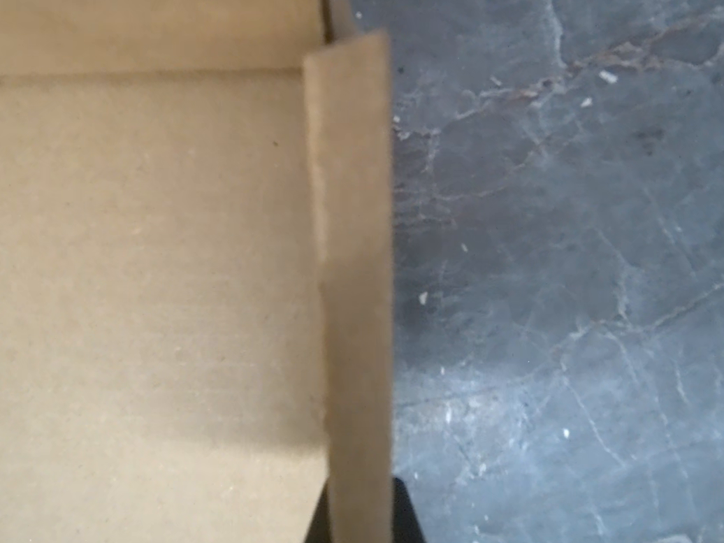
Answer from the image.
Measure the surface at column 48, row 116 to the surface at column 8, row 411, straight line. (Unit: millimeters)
approximately 69 mm

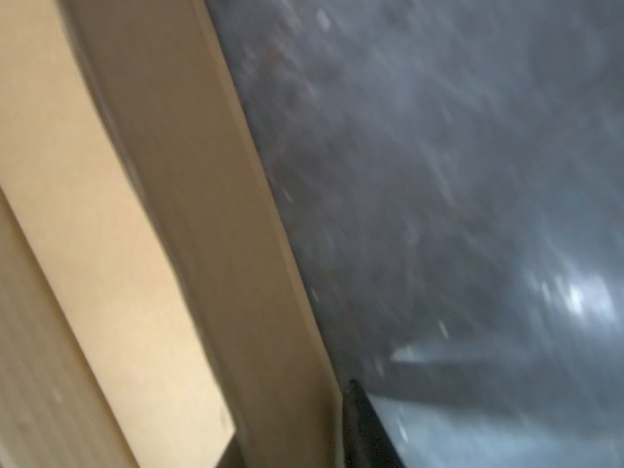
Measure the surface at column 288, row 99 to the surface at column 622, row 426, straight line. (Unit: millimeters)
approximately 114 mm

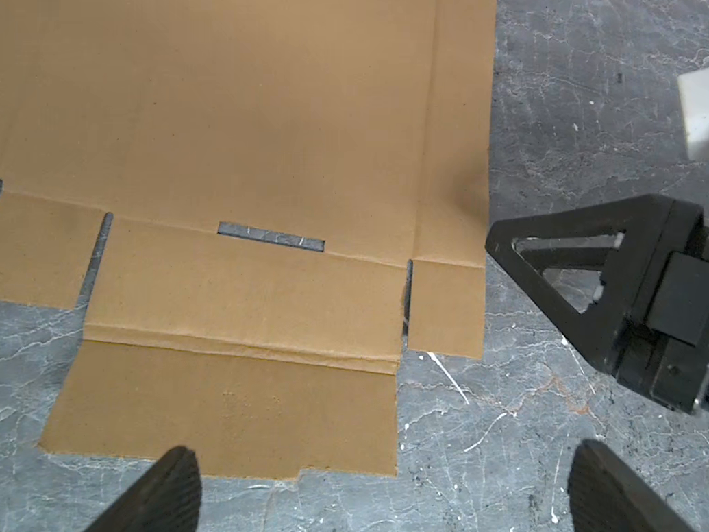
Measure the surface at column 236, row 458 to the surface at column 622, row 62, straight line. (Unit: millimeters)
approximately 369 mm

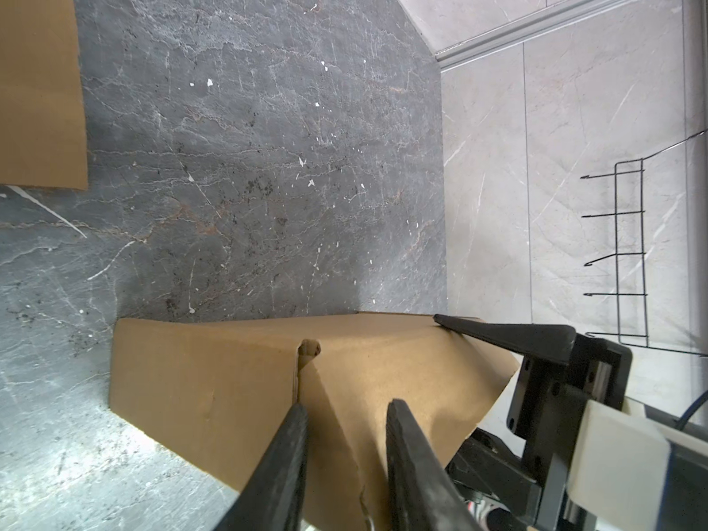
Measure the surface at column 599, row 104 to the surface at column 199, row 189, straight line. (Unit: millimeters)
approximately 788 mm

